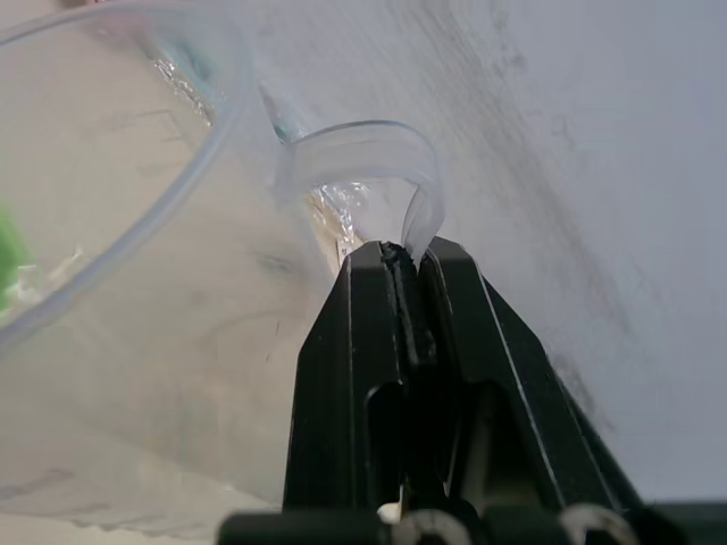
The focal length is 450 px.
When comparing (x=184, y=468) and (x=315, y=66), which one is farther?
(x=315, y=66)

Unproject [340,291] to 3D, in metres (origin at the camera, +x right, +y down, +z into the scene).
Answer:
(-0.004, 0.003, 0.068)

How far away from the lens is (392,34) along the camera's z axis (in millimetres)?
492

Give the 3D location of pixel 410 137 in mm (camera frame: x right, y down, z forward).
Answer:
(8, -22, 76)

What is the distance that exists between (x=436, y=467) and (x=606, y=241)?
53.9 cm

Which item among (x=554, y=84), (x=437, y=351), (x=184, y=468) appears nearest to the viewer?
(x=437, y=351)

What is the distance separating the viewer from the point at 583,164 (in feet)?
1.63

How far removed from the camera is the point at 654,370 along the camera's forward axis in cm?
55.8

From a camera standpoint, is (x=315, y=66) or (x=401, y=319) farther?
(x=315, y=66)

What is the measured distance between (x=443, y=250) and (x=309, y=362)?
0.03 metres

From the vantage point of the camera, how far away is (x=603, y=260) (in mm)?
532

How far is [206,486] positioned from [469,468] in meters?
0.12

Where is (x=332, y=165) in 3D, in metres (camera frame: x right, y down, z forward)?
(-0.005, -0.018, 0.076)

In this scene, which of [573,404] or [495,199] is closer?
[573,404]

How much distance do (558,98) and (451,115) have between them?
0.12 m

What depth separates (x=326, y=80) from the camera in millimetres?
514

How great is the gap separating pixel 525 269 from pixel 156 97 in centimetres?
49.4

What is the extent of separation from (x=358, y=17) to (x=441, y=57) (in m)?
0.10

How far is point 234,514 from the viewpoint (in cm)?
4.6

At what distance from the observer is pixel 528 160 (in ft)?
1.67

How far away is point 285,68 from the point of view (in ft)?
1.71

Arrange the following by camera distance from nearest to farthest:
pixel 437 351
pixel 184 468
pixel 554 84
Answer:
pixel 437 351 < pixel 184 468 < pixel 554 84

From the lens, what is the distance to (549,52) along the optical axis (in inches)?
18.33
